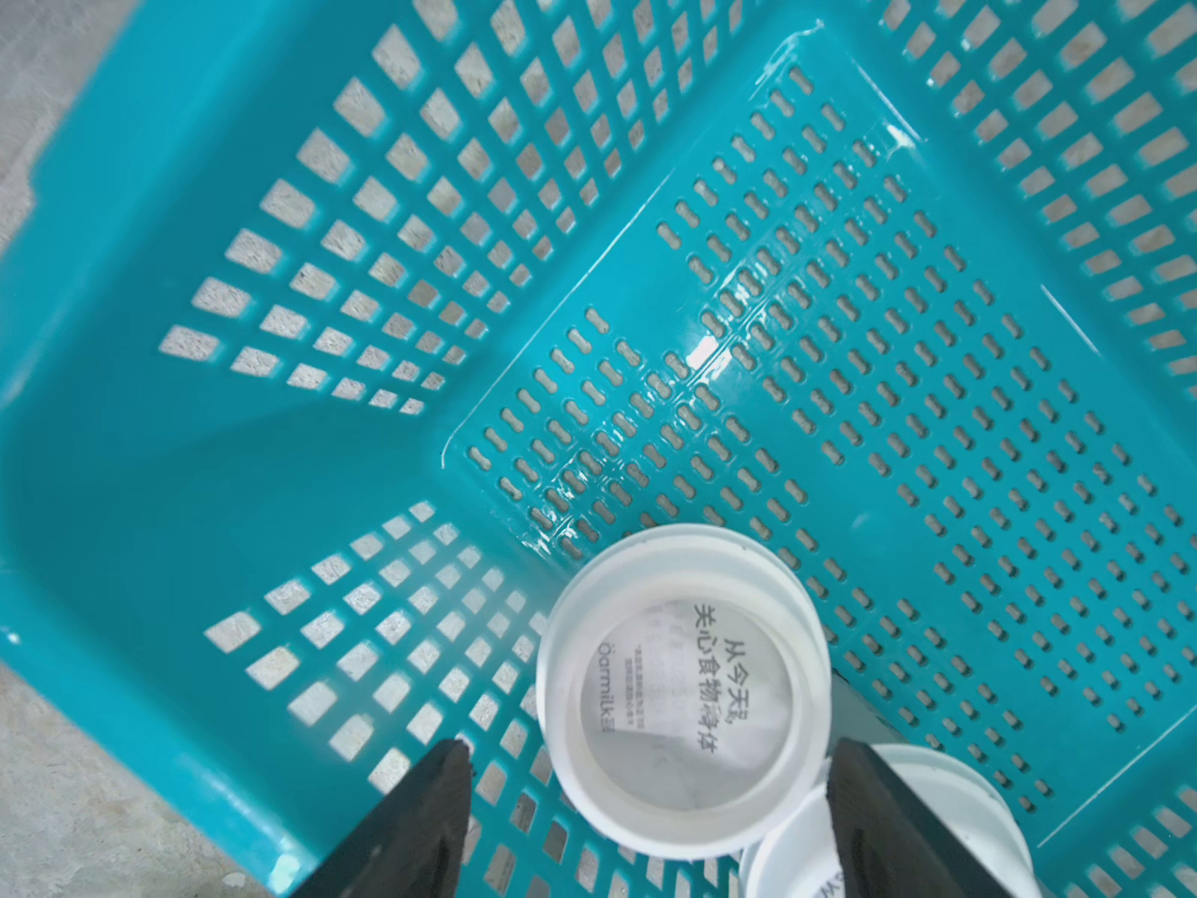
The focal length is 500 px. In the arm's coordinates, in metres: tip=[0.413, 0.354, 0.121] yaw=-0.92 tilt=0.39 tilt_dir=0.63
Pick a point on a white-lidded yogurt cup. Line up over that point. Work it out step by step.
White-lidded yogurt cup: pixel (684, 692)
Where the gripper would land: (652, 699)
Error right in the picture ≈ 0.008 m
Error up in the picture ≈ 0.002 m
Picture right, in the arm's axes = (cos(yaw), sin(yaw)) = (cos(-0.92), sin(-0.92)) = (0.606, -0.796)
Picture up, in the arm's axes = (-sin(yaw), cos(yaw)) = (0.796, 0.606)
Move = error right × picture right + error up × picture up = 0.008 × (0.606, -0.796) + 0.002 × (0.796, 0.606) = (0.006, -0.005) m
New position = tip + move = (0.413, 0.354) + (0.006, -0.005) = (0.419, 0.349) m
Distance to move = √(0.006² + (-0.005)²) = 0.008 m
Lined up to begin with (within 0.02 m)? 0.008 < 0.02, so yes
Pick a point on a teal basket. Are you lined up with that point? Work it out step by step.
Teal basket: pixel (146, 465)
Where the gripper would land: (652, 699)
Error right in the picture ≈ -0.101 m
Error up in the picture ≈ 0.052 m
Picture right, in the arm's axes = (cos(yaw), sin(yaw)) = (cos(-0.92), sin(-0.92)) = (0.606, -0.796)
Picture up, in the arm's axes = (-sin(yaw), cos(yaw)) = (0.796, 0.606)
Move = error right × picture right + error up × picture up = -0.101 × (0.606, -0.796) + 0.052 × (0.796, 0.606) = (-0.020, 0.112) m
New position = tip + move = (0.413, 0.354) + (-0.020, 0.112) = (0.393, 0.466) m
Distance to move = √((-0.020)² + 0.112²) = 0.114 m
Lined up (within 0.02 m)? 0.114 ≥ 0.02, so no
